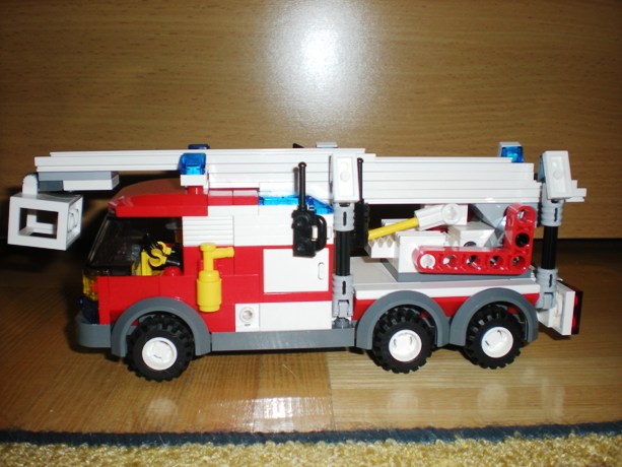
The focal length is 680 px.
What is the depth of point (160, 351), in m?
0.22
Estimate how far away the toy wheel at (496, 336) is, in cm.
23.7
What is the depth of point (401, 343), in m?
0.23
